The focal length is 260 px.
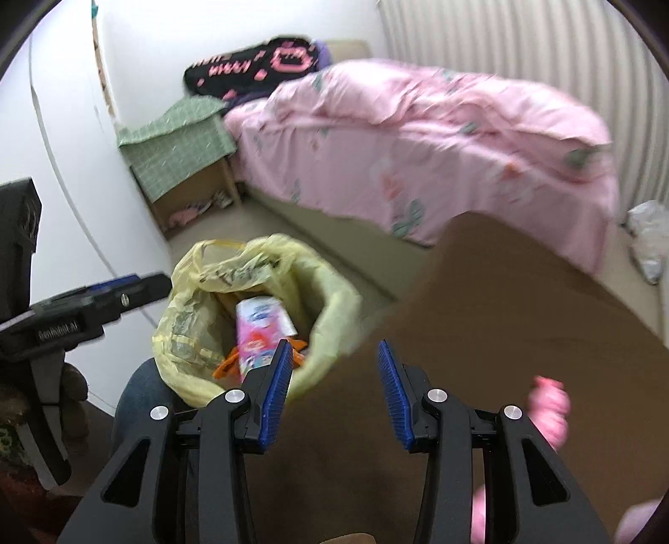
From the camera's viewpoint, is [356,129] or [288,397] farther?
[356,129]

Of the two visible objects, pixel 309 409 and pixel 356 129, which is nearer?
pixel 309 409

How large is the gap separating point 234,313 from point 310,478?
0.27 metres

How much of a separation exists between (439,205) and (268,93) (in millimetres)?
1604

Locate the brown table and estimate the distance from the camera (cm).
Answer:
[503,319], 21.0 cm

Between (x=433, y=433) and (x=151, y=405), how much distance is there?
0.32 m

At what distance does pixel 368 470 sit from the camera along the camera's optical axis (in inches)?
5.46

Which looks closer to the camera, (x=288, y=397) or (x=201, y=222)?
(x=288, y=397)

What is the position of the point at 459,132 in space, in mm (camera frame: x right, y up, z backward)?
(243, 274, -414)

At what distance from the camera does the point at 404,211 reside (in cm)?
59.9

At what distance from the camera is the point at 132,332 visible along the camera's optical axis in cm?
46.9

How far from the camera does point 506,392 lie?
16.1 cm

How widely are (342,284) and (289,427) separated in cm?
16.6

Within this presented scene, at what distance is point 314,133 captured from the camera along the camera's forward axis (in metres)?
0.72

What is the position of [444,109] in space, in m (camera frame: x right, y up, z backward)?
(0.236, 0.354, -0.449)

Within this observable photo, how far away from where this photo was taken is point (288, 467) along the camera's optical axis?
144mm

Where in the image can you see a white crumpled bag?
(651, 239)

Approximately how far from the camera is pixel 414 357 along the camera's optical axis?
197mm

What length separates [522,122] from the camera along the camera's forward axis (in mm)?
286
